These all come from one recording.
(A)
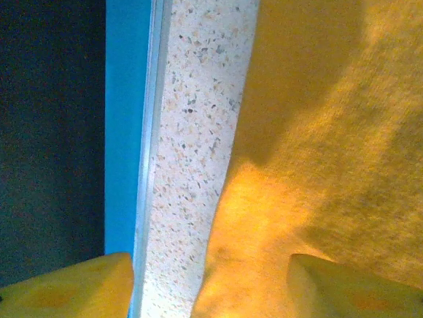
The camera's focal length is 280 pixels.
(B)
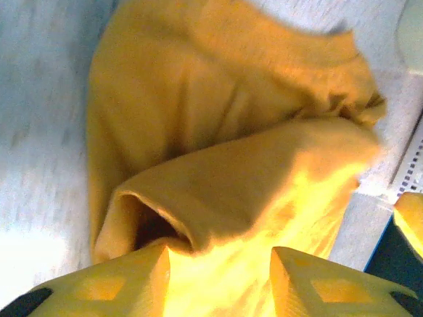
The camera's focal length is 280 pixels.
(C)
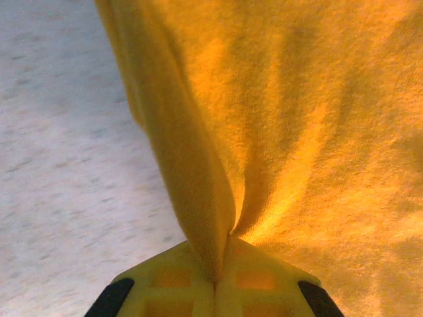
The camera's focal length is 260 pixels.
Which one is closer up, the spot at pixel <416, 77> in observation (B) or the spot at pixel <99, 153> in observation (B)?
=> Of the spot at pixel <416, 77> in observation (B) and the spot at pixel <99, 153> in observation (B), the shallower in depth is the spot at pixel <99, 153> in observation (B).
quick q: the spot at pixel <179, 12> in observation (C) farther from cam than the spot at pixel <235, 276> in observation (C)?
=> yep
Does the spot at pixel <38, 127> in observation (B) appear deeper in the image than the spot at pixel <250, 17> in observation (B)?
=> nope
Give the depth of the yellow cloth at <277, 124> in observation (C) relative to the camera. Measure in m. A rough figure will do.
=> The yellow cloth at <277, 124> in observation (C) lies at roughly 0.11 meters from the camera.
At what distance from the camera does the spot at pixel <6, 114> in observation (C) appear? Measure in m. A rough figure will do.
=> Seen from the camera, the spot at pixel <6, 114> in observation (C) lies at a depth of 0.14 meters.
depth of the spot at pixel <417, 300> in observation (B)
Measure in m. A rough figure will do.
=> Measured from the camera, the spot at pixel <417, 300> in observation (B) is 0.06 meters away.
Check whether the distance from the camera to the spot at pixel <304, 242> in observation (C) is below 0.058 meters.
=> nope
